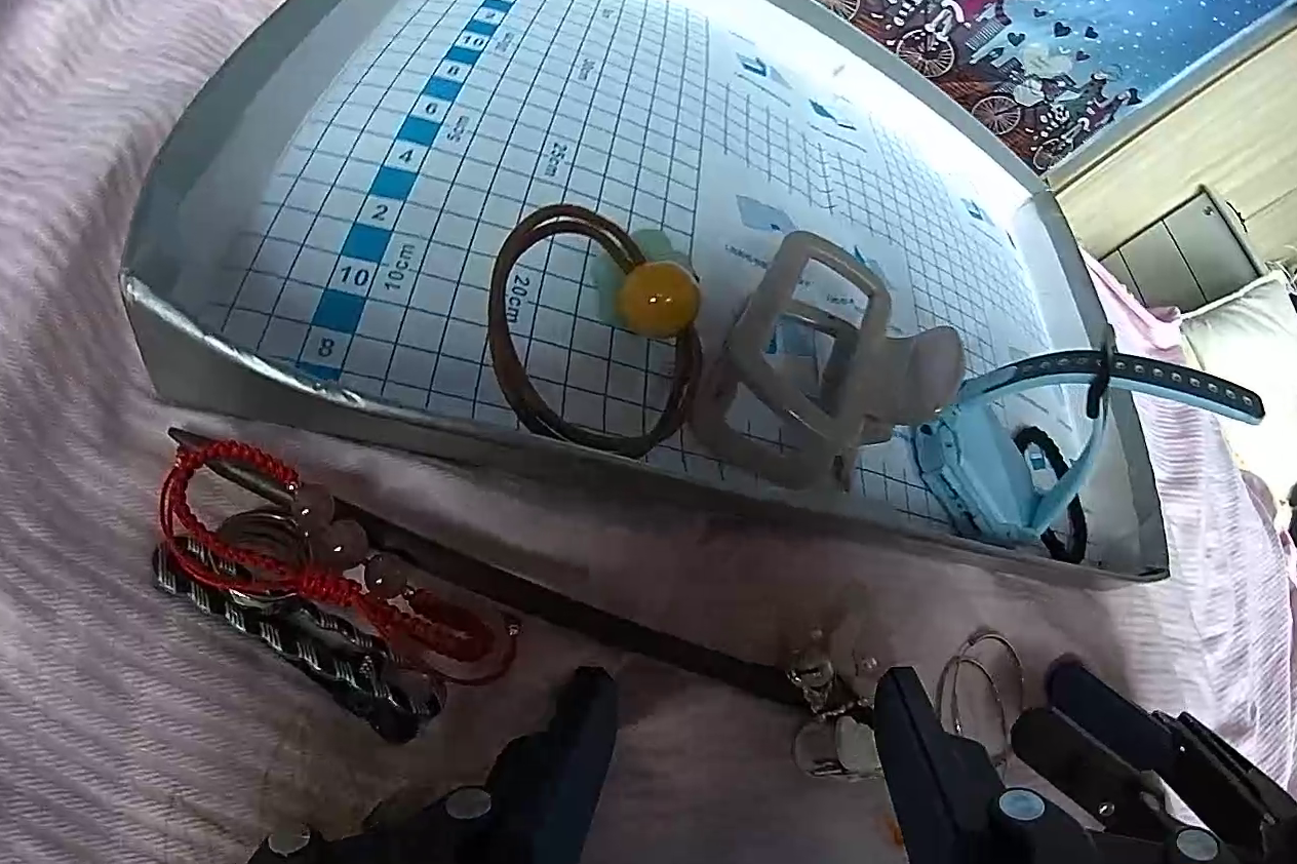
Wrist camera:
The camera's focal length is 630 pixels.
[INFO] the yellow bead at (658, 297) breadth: 19 mm.
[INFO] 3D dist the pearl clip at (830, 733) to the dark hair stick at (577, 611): 60 mm.
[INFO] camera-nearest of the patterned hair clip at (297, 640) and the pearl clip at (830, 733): The patterned hair clip.
